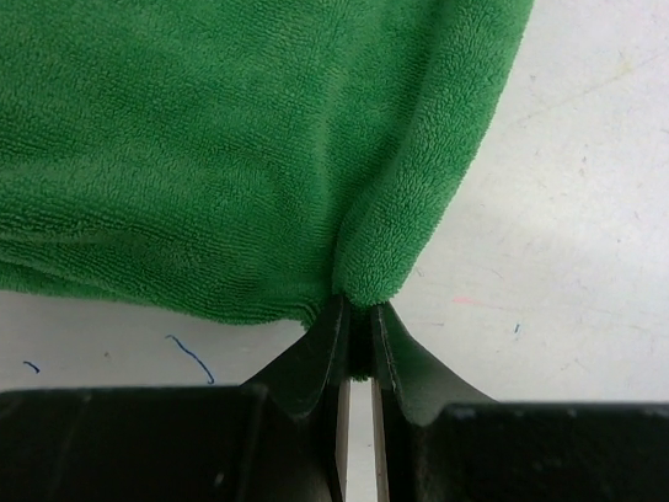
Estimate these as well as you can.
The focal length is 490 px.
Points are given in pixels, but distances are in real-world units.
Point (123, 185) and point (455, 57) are one hundred four millimetres apart.
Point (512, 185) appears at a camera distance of one hundred eighty-seven millimetres.
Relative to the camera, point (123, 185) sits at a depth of one hundred thirty-one millimetres.
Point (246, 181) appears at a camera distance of one hundred forty-seven millimetres.
